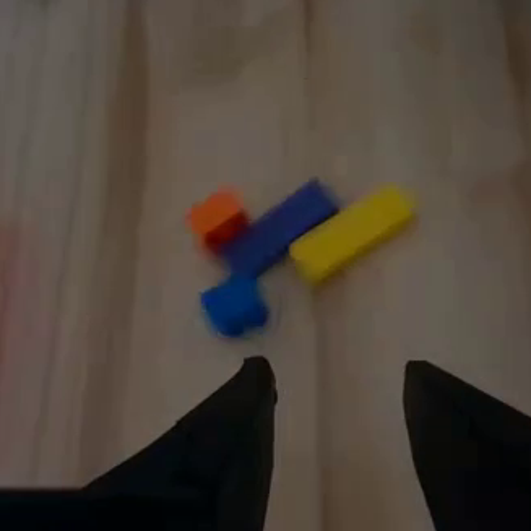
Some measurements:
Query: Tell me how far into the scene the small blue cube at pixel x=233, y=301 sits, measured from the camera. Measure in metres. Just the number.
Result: 0.285
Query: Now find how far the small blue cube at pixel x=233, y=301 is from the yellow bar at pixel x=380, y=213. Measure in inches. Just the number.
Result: 4.0
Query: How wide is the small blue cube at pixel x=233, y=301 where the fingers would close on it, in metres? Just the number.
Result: 0.031
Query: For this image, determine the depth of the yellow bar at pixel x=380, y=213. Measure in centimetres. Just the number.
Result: 30.8
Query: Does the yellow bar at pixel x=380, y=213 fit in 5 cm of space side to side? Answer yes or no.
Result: Yes.
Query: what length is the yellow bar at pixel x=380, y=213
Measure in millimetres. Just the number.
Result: 78
